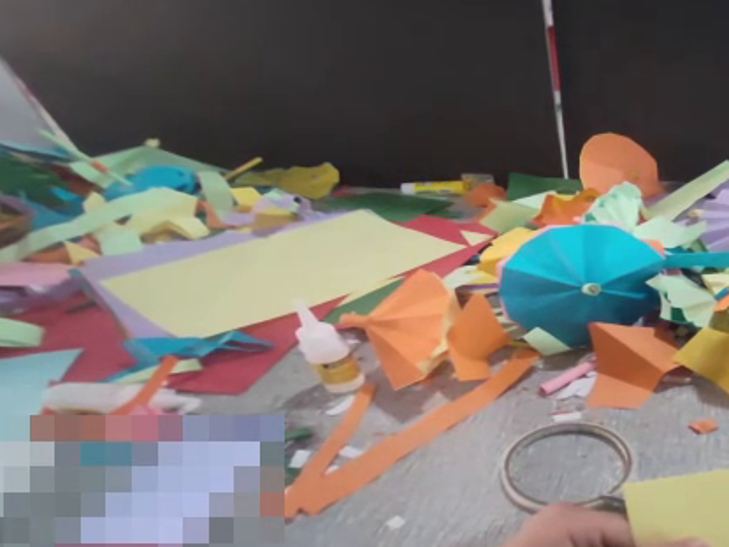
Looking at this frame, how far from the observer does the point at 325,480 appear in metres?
0.394

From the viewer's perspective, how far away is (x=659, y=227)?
52.8 cm

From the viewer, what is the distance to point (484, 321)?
445 millimetres

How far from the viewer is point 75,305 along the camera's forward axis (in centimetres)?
73.8

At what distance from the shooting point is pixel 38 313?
737 millimetres

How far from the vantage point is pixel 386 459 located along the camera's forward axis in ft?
1.302

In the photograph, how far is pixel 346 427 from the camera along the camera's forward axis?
0.442 m

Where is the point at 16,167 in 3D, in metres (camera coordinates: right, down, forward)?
(-0.383, -0.161, 0.984)

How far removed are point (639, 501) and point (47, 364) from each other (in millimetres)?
549

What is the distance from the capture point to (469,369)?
0.446 metres

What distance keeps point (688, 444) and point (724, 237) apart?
10.92 inches

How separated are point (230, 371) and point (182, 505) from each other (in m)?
0.171

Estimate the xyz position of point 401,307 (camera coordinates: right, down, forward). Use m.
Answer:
(0.024, 0.031, 0.450)

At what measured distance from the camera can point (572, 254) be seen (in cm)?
44.3

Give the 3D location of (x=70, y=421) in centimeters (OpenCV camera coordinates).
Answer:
(-19.8, 14.8, 53.2)

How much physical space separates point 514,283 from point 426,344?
0.097m

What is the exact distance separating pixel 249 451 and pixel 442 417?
4.82 inches
